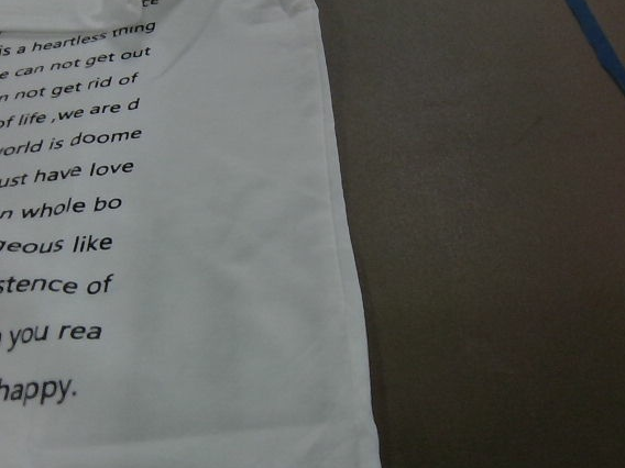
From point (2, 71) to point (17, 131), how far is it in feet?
0.198

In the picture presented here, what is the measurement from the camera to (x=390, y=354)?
0.627ft

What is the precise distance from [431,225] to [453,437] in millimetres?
86

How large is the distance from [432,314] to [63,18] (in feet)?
0.986

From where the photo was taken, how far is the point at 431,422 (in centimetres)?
17.7

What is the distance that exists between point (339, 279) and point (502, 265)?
0.065m

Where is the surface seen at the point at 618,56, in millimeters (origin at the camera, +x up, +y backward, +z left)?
(90, -263, -156)

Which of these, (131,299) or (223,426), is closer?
(223,426)

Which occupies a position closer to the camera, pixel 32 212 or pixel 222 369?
pixel 222 369

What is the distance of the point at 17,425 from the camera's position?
0.187 m

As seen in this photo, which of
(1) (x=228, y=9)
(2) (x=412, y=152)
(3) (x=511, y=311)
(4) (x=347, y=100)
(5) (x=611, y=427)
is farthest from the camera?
(1) (x=228, y=9)

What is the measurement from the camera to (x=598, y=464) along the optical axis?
0.542 feet

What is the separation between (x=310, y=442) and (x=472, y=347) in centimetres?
6.8

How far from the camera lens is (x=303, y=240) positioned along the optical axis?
8.63 inches

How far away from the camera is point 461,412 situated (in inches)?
6.99

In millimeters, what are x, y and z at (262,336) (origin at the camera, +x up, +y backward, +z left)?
(-40, -196, 19)

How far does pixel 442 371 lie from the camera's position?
0.186 metres

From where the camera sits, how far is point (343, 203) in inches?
9.00

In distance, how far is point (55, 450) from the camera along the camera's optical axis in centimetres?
18.1

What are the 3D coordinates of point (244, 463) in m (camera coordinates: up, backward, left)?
(-0.078, -0.171, 0.023)

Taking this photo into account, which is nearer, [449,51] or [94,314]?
[94,314]

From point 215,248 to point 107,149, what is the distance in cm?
9.1

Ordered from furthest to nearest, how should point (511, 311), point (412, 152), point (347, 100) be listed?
point (347, 100) > point (412, 152) > point (511, 311)
